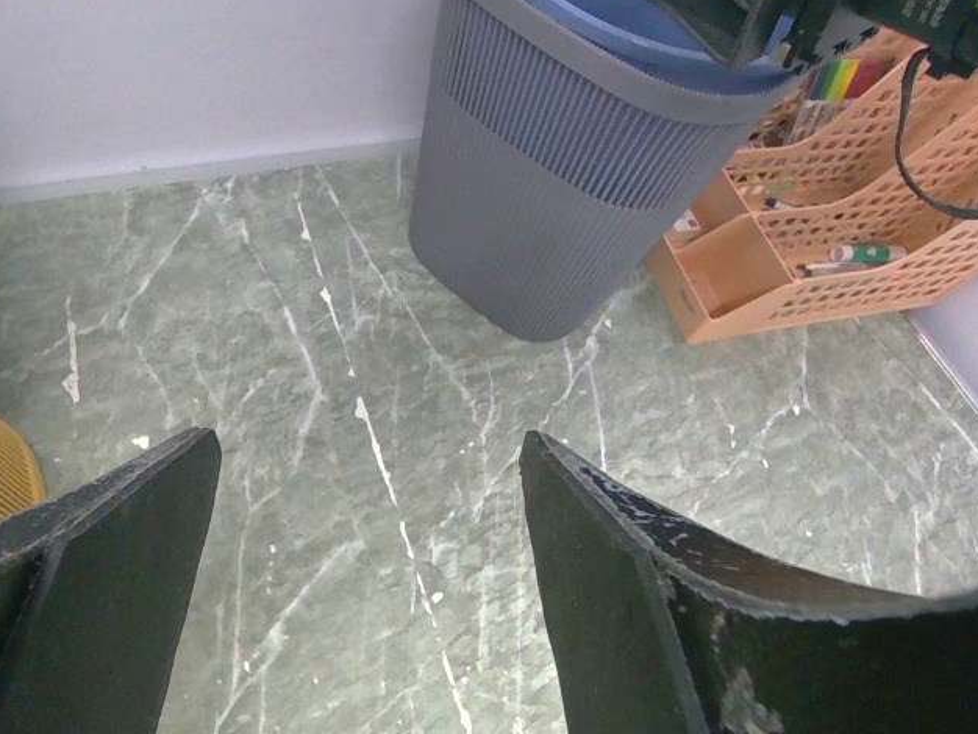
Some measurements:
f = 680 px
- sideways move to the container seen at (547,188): 11.0 cm right
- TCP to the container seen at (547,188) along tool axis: 31.5 cm
